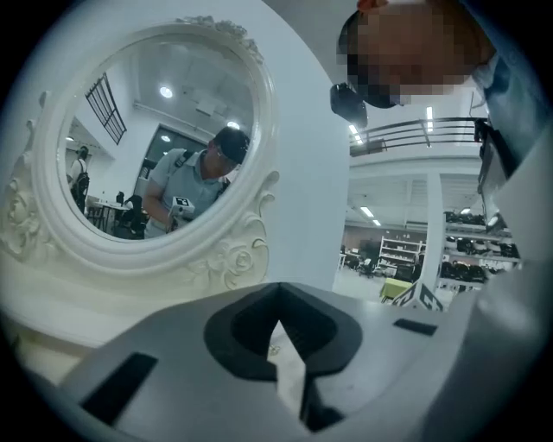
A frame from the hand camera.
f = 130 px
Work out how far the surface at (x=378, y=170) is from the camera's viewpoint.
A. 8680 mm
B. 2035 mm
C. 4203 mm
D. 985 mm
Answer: B
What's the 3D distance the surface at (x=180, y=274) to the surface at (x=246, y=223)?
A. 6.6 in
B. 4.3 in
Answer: A
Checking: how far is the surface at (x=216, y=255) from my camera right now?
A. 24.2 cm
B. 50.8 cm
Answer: A
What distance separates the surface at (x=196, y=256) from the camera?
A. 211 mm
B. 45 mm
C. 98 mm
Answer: A
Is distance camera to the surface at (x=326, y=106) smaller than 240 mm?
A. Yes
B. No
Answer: B
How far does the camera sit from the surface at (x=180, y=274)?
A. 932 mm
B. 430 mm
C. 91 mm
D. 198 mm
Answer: D
